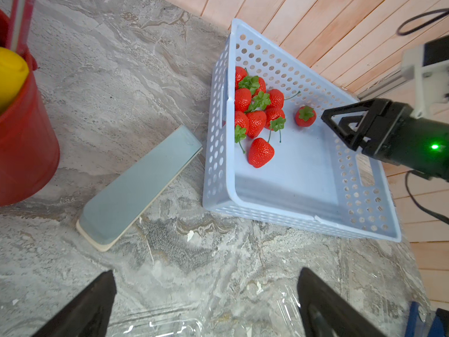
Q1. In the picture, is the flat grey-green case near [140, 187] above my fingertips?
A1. yes

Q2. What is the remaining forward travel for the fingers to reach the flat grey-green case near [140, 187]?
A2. approximately 7.9 centimetres

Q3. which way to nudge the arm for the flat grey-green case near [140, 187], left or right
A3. left

